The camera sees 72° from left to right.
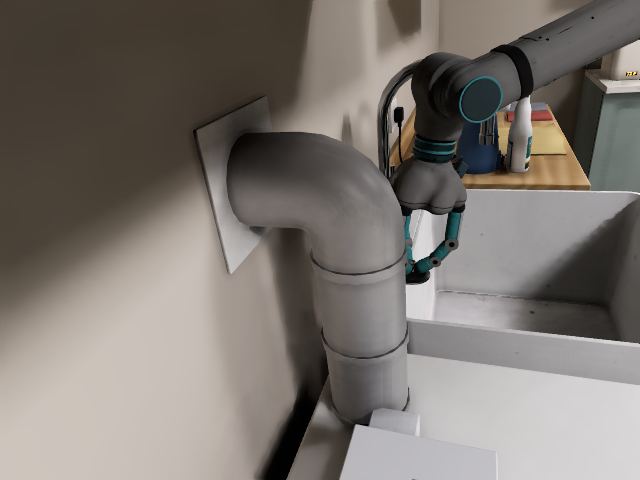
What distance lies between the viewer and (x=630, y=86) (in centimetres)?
194.2

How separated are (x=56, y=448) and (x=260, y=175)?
0.863 feet

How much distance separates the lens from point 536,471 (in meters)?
0.47

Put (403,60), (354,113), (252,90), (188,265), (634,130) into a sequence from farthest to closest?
(634,130), (403,60), (354,113), (252,90), (188,265)

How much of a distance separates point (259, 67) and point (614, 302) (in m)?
1.07

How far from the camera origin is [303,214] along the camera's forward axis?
419mm

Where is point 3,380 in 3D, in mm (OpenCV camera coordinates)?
(-171, 76, 237)

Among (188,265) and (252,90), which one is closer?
(188,265)

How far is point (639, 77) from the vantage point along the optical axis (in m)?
2.02

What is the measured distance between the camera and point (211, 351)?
1.412 feet

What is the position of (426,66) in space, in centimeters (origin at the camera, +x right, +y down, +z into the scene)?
(14.2, -23.2, 58.5)

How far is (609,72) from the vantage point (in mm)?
2073

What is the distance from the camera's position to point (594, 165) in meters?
2.17

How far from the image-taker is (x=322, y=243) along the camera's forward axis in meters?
0.43

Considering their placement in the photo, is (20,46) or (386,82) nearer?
(20,46)

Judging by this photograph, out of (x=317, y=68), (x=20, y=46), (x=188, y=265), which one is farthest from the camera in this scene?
(x=317, y=68)

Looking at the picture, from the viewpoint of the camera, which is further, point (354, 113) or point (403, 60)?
point (403, 60)

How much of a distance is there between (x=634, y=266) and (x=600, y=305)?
181mm

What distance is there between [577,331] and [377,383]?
805mm

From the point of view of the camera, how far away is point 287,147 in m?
0.42

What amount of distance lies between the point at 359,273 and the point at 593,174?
2.23 m

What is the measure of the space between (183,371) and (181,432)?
55 millimetres

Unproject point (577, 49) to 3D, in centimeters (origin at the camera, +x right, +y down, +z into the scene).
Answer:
(29.6, -21.9, 50.2)
